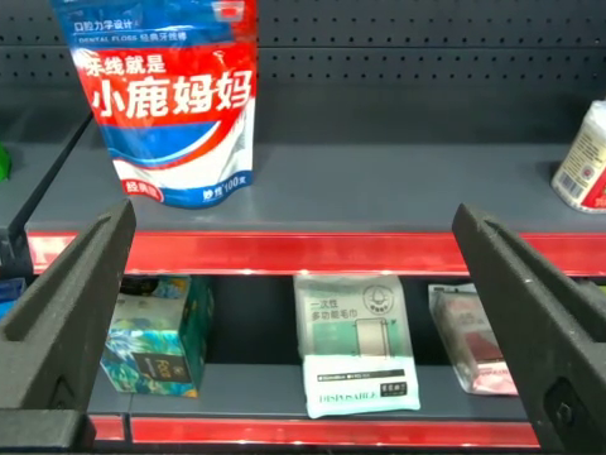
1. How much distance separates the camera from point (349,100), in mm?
That's 541 millimeters.
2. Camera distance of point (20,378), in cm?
Estimated at 6.7 centimeters.
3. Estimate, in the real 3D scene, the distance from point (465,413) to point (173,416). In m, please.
Roughly 0.438 meters in a straight line.
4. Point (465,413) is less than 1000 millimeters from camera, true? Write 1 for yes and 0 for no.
1
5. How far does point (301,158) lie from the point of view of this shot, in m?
The camera is 0.436 meters from point (301,158).
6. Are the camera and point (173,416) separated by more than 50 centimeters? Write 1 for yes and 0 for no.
1
